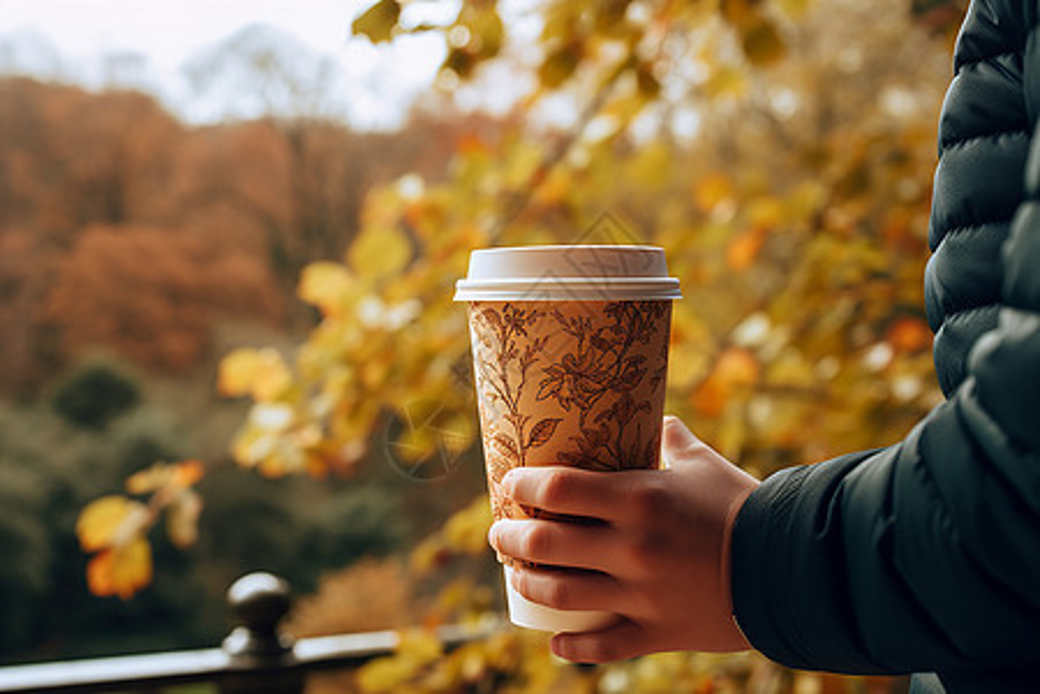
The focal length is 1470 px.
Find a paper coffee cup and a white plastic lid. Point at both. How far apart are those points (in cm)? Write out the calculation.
Paper coffee cup: at (567, 371), depth ≈ 58.2 cm
White plastic lid: at (567, 274), depth ≈ 58.0 cm
Difference in the image plane ≈ 3.8 cm
Depth difference = 58.2 - 58.0 = 0.2 cm
Straight-line distance = √(difference in the image plane² + depth difference²) = √(3.8² + 0.2²) = 3.8 cm
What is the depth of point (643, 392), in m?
0.596
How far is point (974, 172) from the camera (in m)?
0.533
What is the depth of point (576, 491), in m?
0.552
